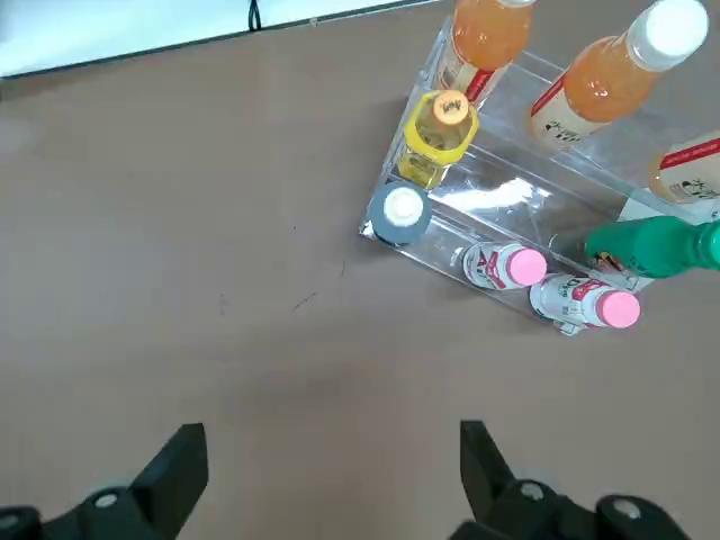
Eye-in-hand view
Question: For moving the green bottle near (x=660, y=246) to the orange cap near (x=451, y=107), state the direction in the image: up or down.
Answer: up

Question: In camera terms, the target is the small yellow bottle near (x=441, y=128): what left/right, up/down and forward/back move should the orange cap near (x=451, y=107) make to get there? [centimeters]
Answer: 0.6 left, 1.3 down, 1.2 forward

Question: Will the fingertips stop short of the green bottle near (x=660, y=246) if the gripper is pushed forward 50 centimeters?
Answer: no

Question: To place the green bottle near (x=660, y=246) at the small yellow bottle near (x=441, y=128), which direction across the image would it travel, left or right?
Answer: left

